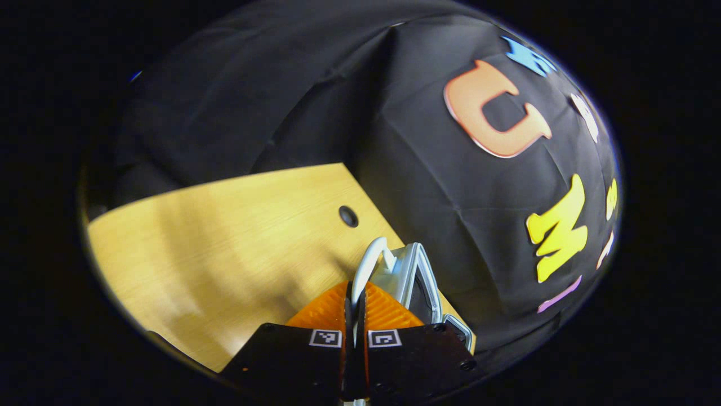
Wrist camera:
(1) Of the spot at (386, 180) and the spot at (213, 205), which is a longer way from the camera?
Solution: the spot at (386, 180)
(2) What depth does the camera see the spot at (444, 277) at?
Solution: approximately 462 millimeters
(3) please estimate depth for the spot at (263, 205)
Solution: approximately 203 millimeters
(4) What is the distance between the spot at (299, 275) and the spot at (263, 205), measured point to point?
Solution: approximately 107 millimeters
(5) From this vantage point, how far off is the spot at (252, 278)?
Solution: approximately 139 millimeters
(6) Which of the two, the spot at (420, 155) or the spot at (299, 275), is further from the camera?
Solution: the spot at (420, 155)
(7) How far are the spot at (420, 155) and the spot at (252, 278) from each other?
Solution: approximately 409 millimeters
